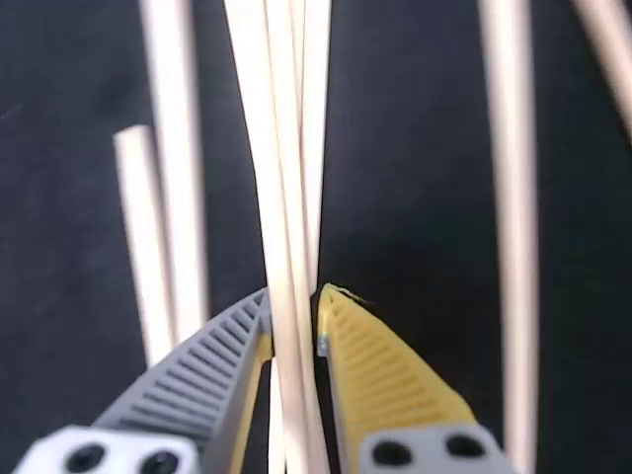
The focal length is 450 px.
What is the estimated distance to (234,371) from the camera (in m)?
0.098

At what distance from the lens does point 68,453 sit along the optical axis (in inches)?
2.76

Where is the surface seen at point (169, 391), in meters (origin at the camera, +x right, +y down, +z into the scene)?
(-0.028, 0.032, 0.091)

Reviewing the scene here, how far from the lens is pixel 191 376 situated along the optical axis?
0.314 ft

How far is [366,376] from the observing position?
0.314ft

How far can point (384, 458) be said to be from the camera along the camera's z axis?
0.073 m

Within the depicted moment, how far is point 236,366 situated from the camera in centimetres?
10.0

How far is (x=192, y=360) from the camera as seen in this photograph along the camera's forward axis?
3.94 inches

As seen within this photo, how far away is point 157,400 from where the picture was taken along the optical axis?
0.294 feet

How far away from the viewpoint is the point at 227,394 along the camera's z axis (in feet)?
0.303

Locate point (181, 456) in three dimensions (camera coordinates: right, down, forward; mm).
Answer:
(-19, 35, 70)

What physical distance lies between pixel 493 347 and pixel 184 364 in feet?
0.330

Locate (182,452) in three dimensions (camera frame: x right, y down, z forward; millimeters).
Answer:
(-19, 35, 71)
